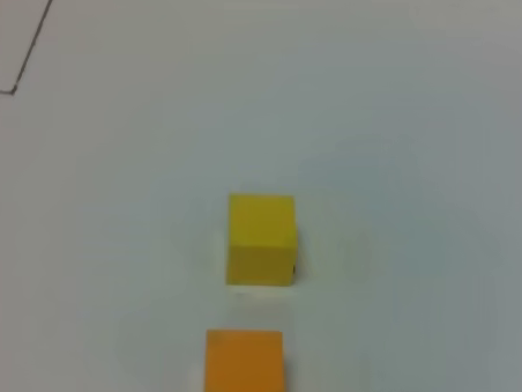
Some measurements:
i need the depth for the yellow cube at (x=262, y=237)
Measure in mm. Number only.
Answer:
406
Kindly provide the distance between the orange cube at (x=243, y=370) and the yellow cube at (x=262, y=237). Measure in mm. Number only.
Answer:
86
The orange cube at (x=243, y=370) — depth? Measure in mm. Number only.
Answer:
355
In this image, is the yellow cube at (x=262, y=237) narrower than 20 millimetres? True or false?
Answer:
false
